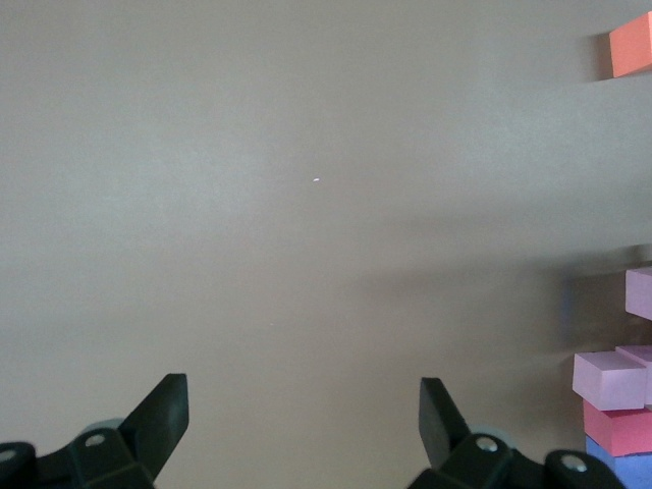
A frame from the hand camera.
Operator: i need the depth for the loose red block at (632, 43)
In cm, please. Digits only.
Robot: 49.9
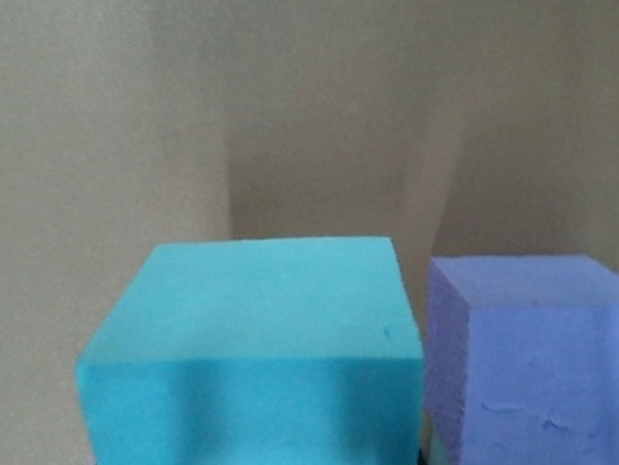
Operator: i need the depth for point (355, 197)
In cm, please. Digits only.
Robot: 22.2
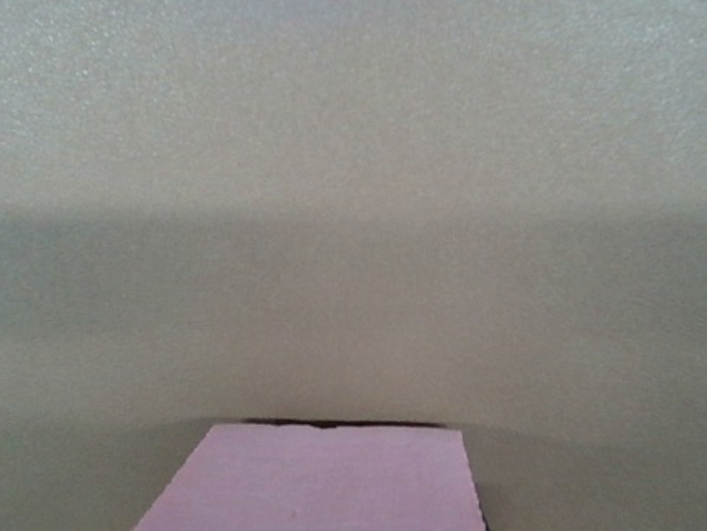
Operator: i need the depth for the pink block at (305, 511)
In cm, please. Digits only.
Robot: 11.5
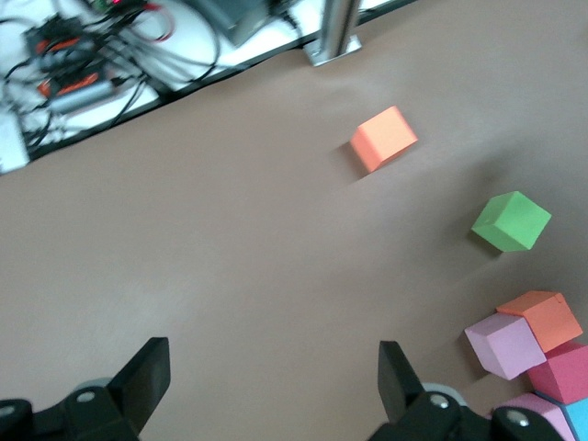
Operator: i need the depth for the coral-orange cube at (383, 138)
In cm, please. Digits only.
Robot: 49.4
